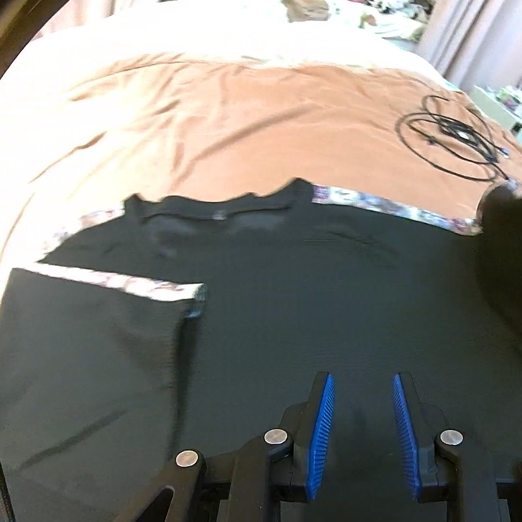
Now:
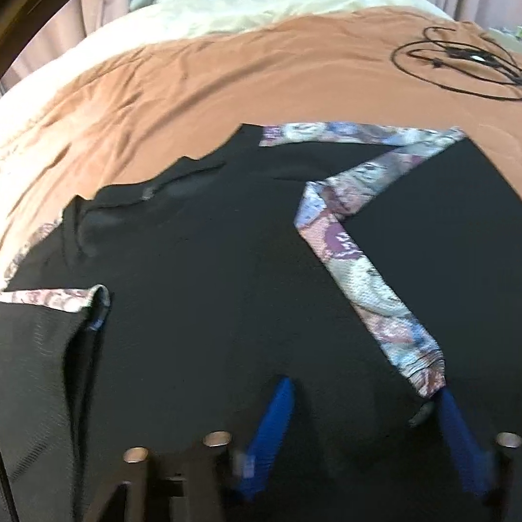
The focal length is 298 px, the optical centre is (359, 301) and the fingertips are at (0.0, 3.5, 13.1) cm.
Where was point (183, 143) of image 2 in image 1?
[240, 175]
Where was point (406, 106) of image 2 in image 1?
[408, 183]
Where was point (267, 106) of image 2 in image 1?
[307, 160]
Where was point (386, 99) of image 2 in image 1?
[395, 175]
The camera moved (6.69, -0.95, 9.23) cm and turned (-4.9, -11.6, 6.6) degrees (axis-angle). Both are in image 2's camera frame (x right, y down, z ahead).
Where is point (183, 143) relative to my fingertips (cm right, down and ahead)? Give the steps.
In image 1: (240, 175)
Lens distortion: too large to triangulate
Estimated depth ≈ 19.6 cm
Right of the camera ≈ -15.1 cm
Down from the camera ≈ -13.6 cm
Offset = (right, down, depth) - fingertips = (-15.1, -13.6, 19.6) - (0.0, 3.5, 13.1) = (-15.1, -17.1, 6.5) cm
Between the fingers? no
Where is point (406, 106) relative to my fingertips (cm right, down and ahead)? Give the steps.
In image 1: (408, 183)
Lens distortion: too large to triangulate
Estimated depth ≈ 22.7 cm
Right of the camera ≈ 4.3 cm
Down from the camera ≈ -17.8 cm
Offset = (right, down, depth) - fingertips = (4.3, -17.8, 22.7) - (0.0, 3.5, 13.1) = (4.3, -21.3, 9.6) cm
Between the fingers? no
